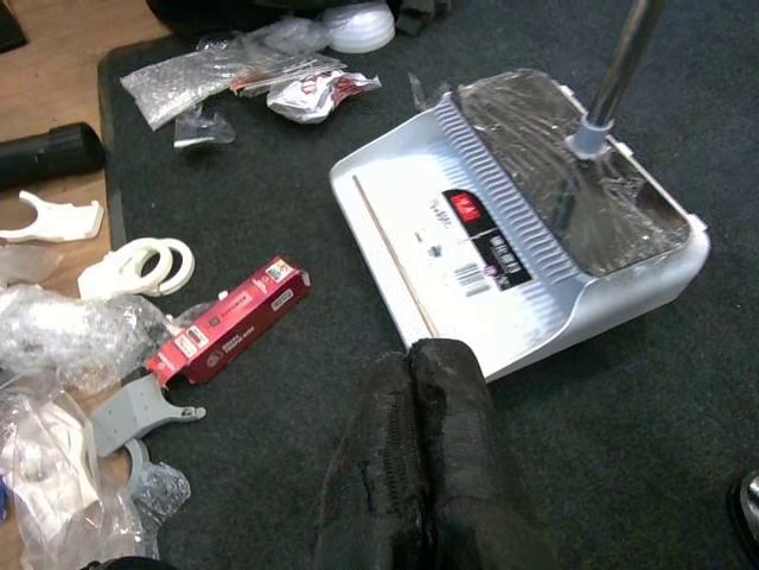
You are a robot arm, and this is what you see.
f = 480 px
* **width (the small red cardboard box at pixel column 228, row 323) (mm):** 45
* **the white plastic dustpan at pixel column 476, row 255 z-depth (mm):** 388
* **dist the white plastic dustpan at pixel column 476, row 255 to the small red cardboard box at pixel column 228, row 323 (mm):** 204
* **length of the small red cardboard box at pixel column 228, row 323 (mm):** 137
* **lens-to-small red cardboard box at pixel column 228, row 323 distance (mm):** 381
